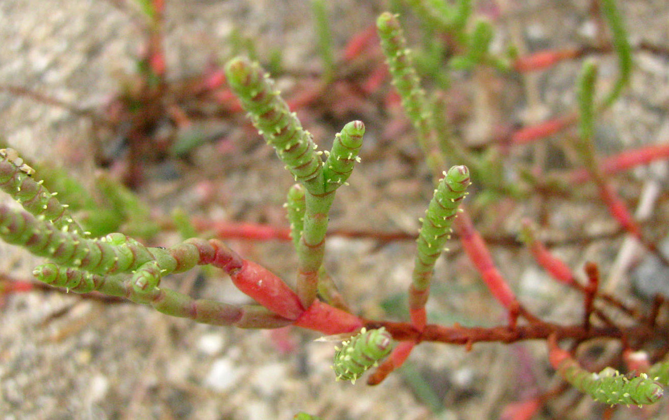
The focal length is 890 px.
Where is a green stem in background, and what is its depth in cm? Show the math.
Position in the image: (161, 299)
Edges: (34, 271), (290, 323)
Size in pixels = sqrt((290 - 34)^2 + (323 - 271)^2) = 261 px
Real size: about 4.2 cm
Distance from the camera = focal length * real size / size in pixels = 890 * 4.2 / 261 = 14.3 cm
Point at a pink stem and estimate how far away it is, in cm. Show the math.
Position in the image: (484, 262)
Edges: (457, 216), (511, 309)
Size in pixels = sqrt((511 - 457)^2 + (309 - 216)^2) = 108 px
Real size: about 2.3 cm
Distance from the camera = focal length * real size / size in pixels = 890 * 2.3 / 108 = 19.0 cm
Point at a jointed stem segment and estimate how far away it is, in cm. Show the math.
Position in the image: (298, 164)
Edges: (255, 64), (314, 299)
Size in pixels = sqrt((314 - 255)^2 + (299 - 64)^2) = 242 px
Real size: about 3.5 cm
Distance from the camera = focal length * real size / size in pixels = 890 * 3.5 / 242 = 12.9 cm
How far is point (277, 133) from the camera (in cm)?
12.1
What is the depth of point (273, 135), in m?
0.12
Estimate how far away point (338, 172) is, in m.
0.13
